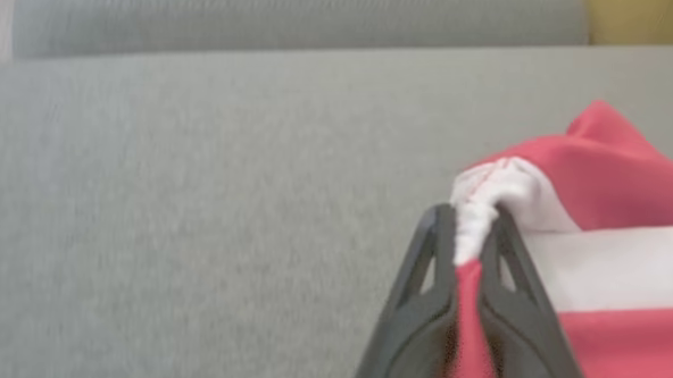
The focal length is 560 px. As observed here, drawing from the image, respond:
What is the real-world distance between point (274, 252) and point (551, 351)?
17.5 centimetres

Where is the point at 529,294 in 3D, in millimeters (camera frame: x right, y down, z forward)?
(28, 16, 79)

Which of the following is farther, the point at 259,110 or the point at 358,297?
the point at 259,110

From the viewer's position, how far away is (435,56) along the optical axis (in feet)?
1.212

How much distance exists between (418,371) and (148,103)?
270 mm

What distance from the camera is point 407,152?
0.937ft

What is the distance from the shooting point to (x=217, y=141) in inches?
11.26

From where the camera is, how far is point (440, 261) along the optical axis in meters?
0.086

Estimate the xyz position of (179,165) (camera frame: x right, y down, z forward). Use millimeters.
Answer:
(-69, -11, 272)

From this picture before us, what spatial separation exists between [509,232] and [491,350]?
0.021 metres

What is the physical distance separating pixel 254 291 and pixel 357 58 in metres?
0.189

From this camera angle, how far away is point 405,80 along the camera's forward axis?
34.1 centimetres

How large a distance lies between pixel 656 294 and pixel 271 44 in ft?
1.454

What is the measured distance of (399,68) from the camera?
353mm

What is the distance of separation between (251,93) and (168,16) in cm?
19.2

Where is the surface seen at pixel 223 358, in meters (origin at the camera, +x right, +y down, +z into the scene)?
(-0.037, 0.058, 0.203)

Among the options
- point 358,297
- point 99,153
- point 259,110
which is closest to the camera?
point 358,297

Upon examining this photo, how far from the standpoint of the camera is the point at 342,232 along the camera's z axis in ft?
0.799

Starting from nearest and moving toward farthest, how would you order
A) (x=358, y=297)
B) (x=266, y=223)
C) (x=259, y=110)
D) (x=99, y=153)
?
(x=358, y=297) → (x=266, y=223) → (x=99, y=153) → (x=259, y=110)

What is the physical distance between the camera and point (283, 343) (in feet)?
0.677

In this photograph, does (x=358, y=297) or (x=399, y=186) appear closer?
(x=358, y=297)

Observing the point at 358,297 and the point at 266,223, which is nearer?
the point at 358,297

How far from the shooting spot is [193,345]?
0.206 metres
